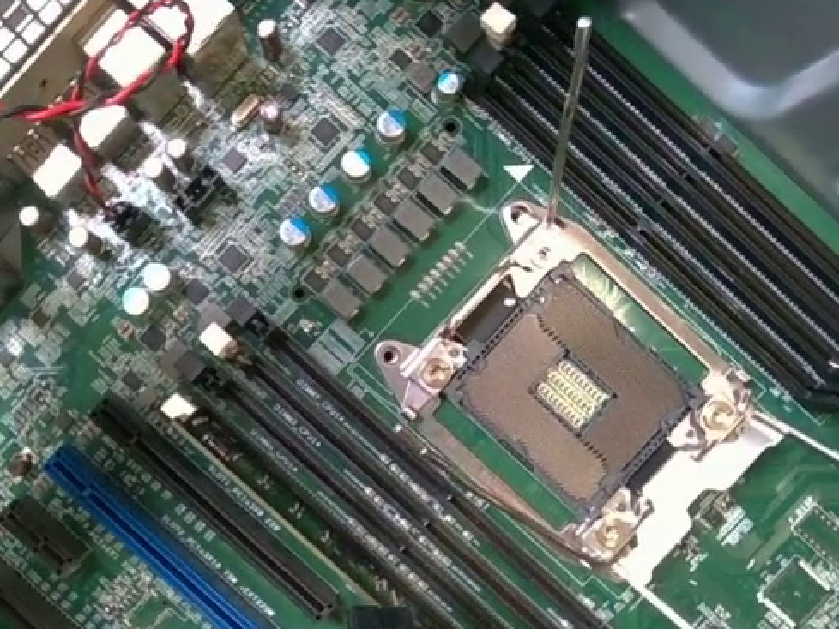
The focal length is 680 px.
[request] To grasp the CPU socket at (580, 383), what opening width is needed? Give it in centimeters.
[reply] 8.7 centimeters.
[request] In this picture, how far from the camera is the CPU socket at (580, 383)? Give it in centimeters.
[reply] 20.1 centimeters.
